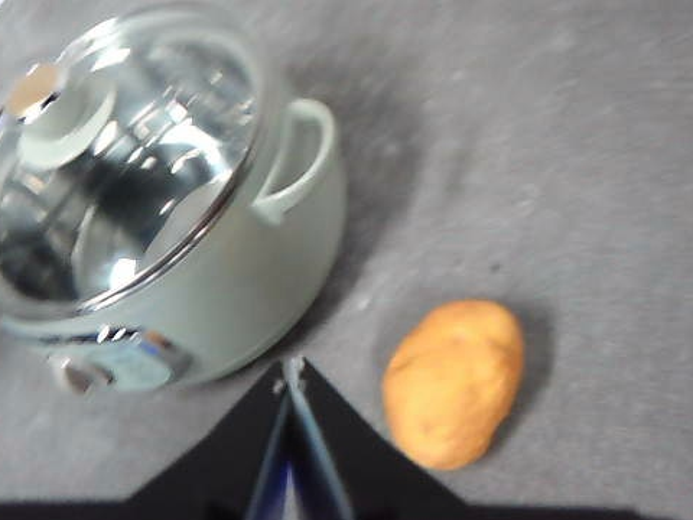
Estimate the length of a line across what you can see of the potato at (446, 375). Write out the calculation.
Actual size: about 6.4 cm
Endpoints: (397, 347), (508, 412)
Size in the image = sqrt((508 - 397)^2 + (412 - 347)^2) = 129 px
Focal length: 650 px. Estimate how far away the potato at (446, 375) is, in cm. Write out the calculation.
Depth = focal length * actual size / size in the image = 650 * 6.4 / 129 = 32.2 cm
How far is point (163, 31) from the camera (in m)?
0.45
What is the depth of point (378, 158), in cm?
49.1
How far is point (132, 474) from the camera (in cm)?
44.8
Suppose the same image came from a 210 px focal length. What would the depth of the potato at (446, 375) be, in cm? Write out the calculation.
Depth = focal length * actual size / size in the image = 210 * 6.4 / 129 = 10.4 cm
